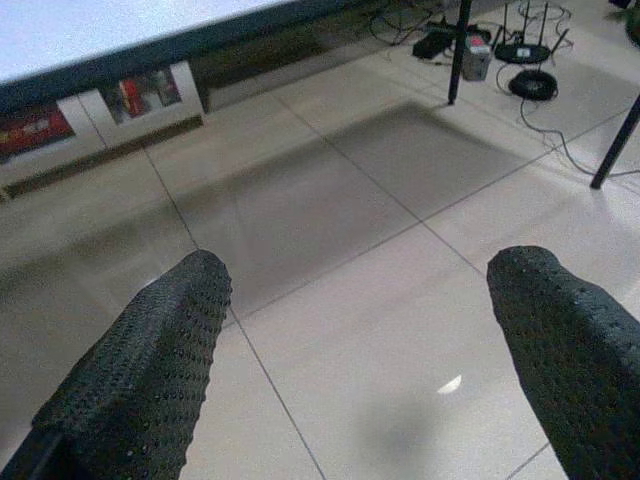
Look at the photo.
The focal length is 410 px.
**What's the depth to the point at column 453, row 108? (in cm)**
Around 137.5 centimeters

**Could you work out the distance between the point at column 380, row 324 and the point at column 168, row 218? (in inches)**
Around 26.0 inches

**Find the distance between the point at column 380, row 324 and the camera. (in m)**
Around 0.875 meters

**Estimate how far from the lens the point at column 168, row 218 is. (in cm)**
Around 114.0 centimeters

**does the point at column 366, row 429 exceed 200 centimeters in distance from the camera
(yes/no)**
No

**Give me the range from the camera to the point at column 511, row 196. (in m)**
Around 1.089 meters

